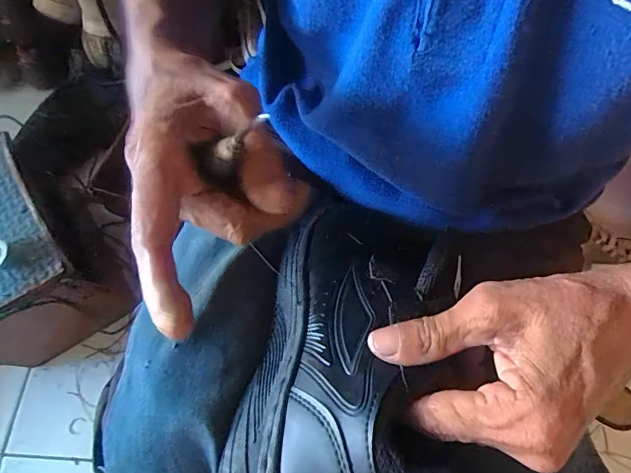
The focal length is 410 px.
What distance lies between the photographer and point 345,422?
0.175 meters

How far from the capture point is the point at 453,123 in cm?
22.3

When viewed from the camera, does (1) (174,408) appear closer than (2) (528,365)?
No

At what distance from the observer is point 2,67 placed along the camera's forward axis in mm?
731

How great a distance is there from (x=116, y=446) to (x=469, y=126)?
9.45 inches

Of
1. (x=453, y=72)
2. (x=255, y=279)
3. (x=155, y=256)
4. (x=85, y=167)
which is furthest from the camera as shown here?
(x=85, y=167)

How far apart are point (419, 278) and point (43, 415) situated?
624 mm

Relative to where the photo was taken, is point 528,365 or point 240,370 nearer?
point 528,365

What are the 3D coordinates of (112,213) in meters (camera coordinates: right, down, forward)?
(-0.351, -0.039, 0.717)

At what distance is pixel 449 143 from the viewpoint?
0.775 feet

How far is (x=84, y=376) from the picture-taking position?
2.017 feet

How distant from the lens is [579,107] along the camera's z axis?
200 mm

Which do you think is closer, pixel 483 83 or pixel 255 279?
pixel 483 83

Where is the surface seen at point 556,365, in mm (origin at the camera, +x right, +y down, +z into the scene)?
(94, 50, 159)

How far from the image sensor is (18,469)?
0.572 m

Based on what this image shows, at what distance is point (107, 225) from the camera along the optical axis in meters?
0.699

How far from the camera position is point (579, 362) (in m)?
0.160

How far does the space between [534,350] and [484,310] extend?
24mm

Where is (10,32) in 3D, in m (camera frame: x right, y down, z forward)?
(-0.509, -0.340, 0.695)

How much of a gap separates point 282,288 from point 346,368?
2.85 inches

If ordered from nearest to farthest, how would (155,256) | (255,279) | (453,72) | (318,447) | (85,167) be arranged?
(155,256) < (318,447) < (453,72) < (255,279) < (85,167)

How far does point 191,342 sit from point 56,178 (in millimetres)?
555

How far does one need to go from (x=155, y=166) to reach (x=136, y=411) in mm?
122
